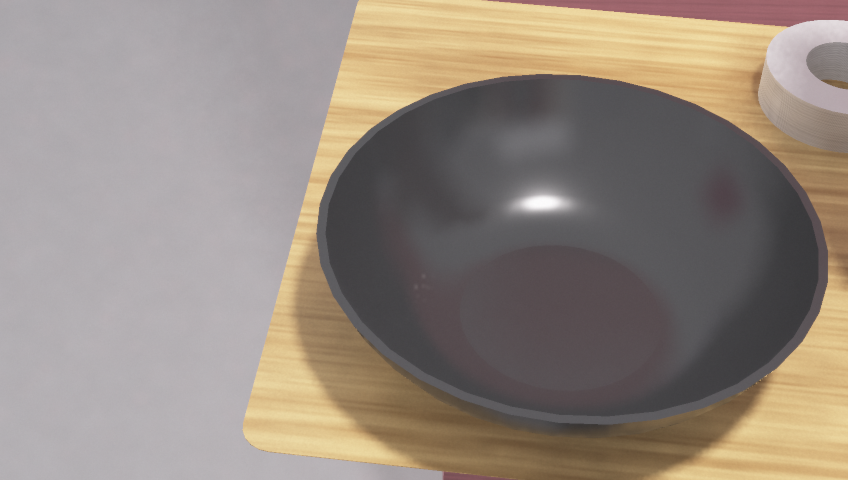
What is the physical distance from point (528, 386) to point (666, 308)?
0.061 metres

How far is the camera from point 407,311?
1.631 feet

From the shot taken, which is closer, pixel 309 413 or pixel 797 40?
pixel 309 413

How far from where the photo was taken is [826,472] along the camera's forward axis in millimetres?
465

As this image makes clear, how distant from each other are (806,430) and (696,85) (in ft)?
0.600

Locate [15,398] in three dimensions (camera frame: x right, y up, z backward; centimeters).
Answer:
(-44.0, -17.1, -158.9)

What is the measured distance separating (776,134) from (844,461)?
164 millimetres

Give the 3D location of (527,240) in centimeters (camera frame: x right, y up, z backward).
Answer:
(3.7, 0.0, -53.3)

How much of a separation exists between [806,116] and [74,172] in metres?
1.414

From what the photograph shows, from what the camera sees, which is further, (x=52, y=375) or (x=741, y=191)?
(x=52, y=375)

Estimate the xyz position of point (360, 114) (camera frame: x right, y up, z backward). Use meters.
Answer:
(-0.025, 0.050, -0.591)

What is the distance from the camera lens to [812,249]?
47.7cm

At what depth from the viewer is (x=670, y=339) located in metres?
0.499

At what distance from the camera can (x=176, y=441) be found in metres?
1.551

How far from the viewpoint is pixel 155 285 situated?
67.64 inches

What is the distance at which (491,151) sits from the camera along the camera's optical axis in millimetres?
539

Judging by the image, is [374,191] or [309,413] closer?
[309,413]

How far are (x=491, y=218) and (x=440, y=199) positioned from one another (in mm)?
21

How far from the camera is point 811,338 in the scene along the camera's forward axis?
0.507m

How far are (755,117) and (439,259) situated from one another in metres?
0.158

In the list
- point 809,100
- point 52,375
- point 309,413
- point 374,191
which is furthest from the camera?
point 52,375

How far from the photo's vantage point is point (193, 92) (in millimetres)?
1985

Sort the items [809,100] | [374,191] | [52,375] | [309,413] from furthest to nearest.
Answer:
[52,375]
[809,100]
[374,191]
[309,413]
